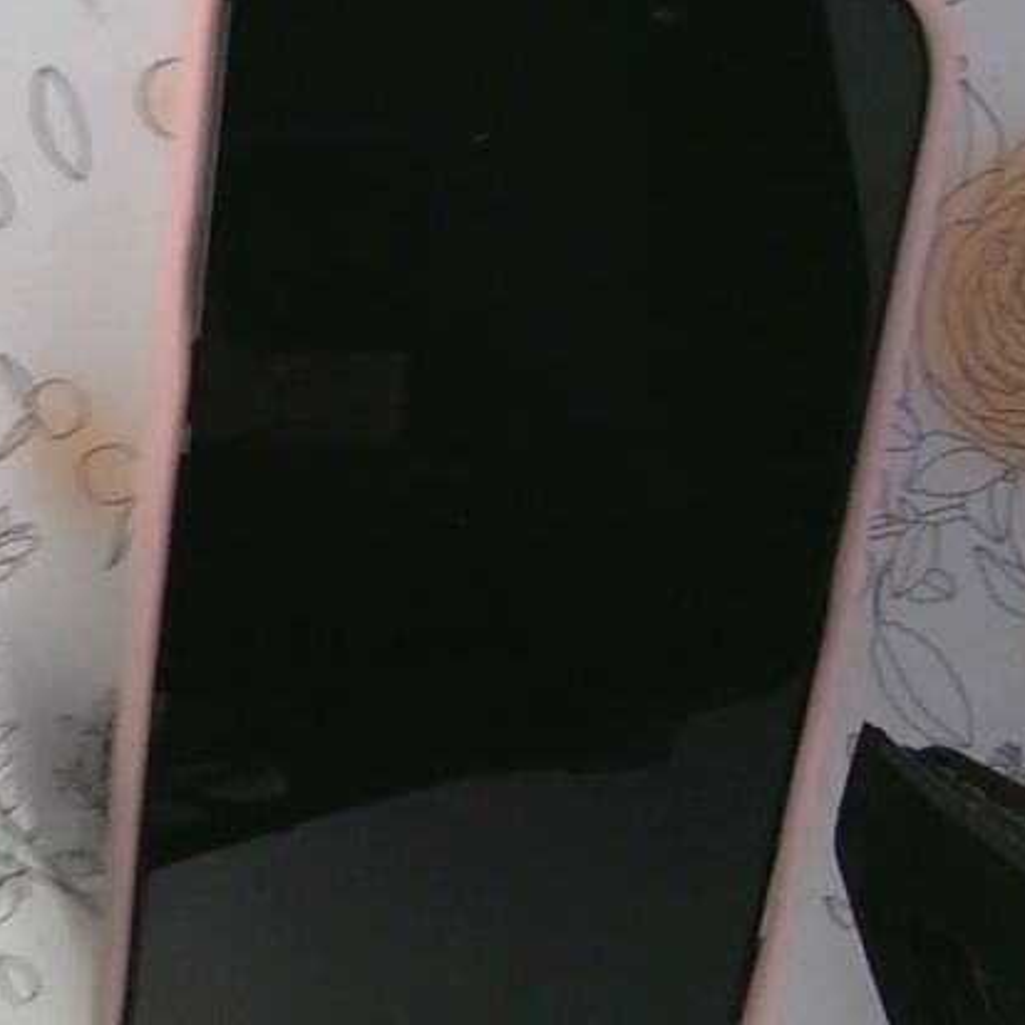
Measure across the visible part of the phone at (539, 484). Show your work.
Physical size: about 7.5 cm
Endpoints: (182, 449), (842, 515)
Apparent size = sqrt((842 - 182)^2 + (515 - 449)^2) = 663 px
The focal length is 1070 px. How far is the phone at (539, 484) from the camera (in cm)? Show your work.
Distance = focal length * physical size / apparent size = 1070 * 7.5 / 663 = 12.1 cm
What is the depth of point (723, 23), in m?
0.109
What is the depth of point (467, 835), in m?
0.126
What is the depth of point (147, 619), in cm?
11.9
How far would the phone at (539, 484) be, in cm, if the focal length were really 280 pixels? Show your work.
Distance = focal length * physical size / apparent size = 280 * 7.5 / 663 = 3.2 cm
